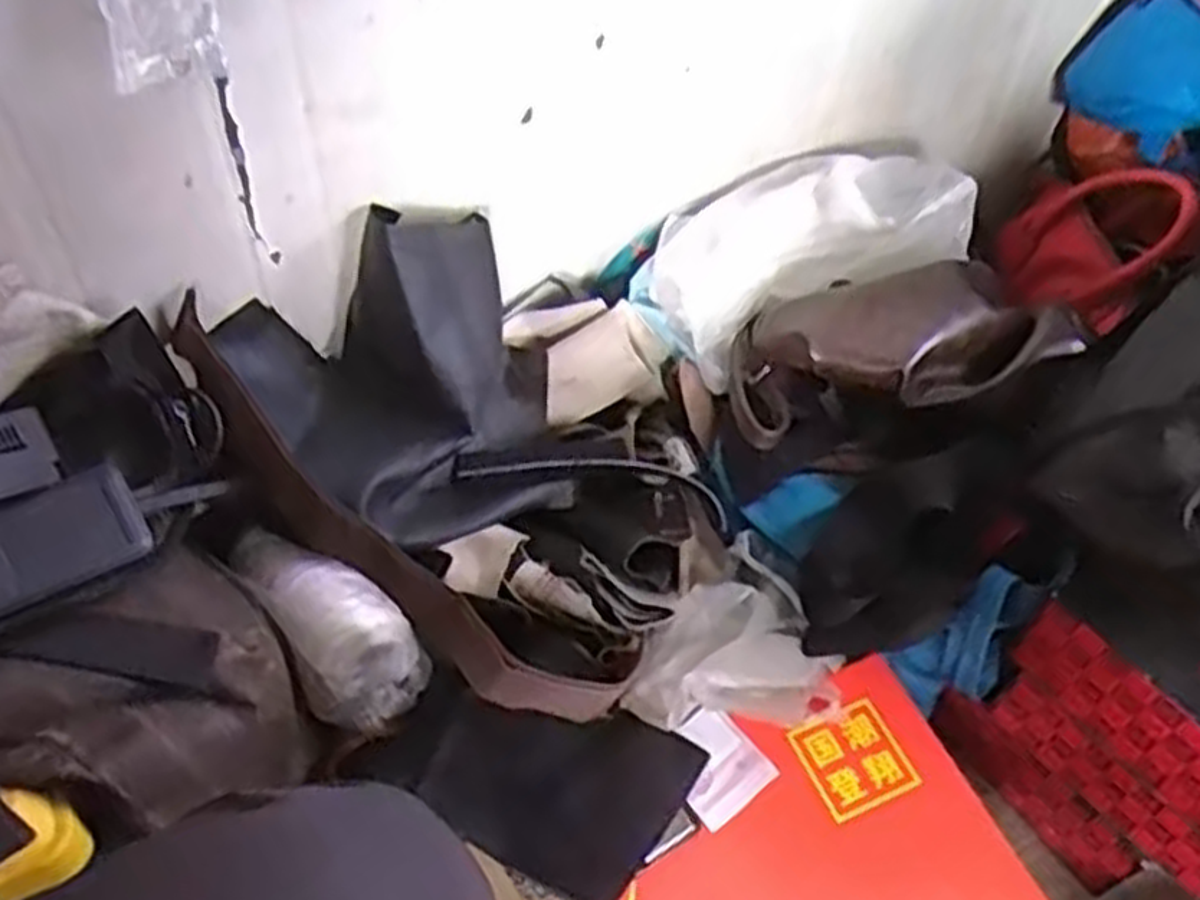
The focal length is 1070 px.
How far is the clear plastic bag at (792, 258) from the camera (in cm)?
80.0
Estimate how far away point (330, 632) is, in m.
0.702
